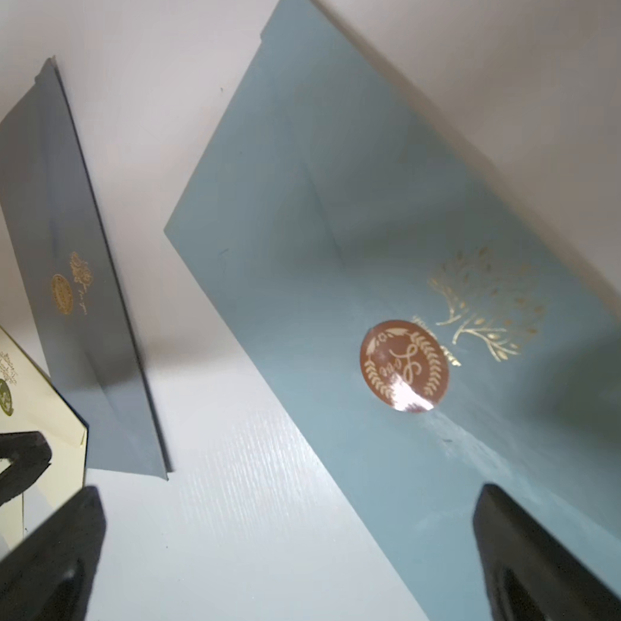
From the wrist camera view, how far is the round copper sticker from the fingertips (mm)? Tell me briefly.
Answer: Roughly 63 mm.
